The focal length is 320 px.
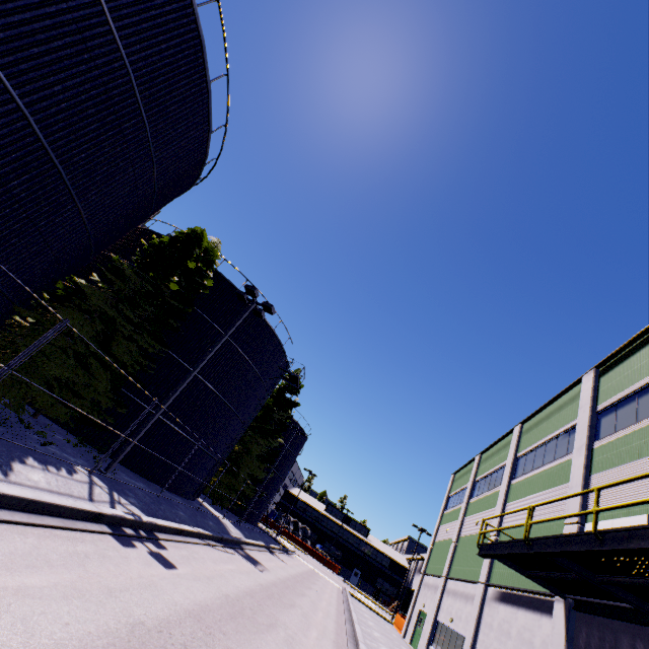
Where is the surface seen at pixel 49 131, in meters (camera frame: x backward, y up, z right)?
(-8.29, 4.93, -7.03)

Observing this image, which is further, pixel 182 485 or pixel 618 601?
pixel 182 485

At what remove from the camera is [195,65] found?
1099cm

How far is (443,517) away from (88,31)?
40.3m

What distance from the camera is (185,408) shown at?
1989cm

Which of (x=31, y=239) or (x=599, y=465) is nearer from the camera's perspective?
(x=31, y=239)

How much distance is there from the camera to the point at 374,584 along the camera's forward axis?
64062 mm

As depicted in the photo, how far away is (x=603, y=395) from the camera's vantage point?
1452 cm

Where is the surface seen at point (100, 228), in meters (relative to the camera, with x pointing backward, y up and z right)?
(-11.86, 3.50, -8.17)

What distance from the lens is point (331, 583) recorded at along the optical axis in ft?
115

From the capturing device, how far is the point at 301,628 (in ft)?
35.8

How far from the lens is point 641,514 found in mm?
9914

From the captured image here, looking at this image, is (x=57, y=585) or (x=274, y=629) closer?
(x=57, y=585)

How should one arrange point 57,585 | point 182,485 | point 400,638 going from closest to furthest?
1. point 57,585
2. point 182,485
3. point 400,638

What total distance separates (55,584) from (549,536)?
10.2 metres

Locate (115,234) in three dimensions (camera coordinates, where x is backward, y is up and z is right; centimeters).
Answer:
(-1327, 367, -857)

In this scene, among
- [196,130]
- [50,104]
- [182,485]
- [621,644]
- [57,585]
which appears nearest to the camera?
[57,585]

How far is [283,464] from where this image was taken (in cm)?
4112

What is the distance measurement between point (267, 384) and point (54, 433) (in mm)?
14200

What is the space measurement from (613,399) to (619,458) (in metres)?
2.96

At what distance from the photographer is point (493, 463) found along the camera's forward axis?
2495 centimetres

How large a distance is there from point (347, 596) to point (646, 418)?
99.1ft

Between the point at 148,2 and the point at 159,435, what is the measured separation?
18.9 m
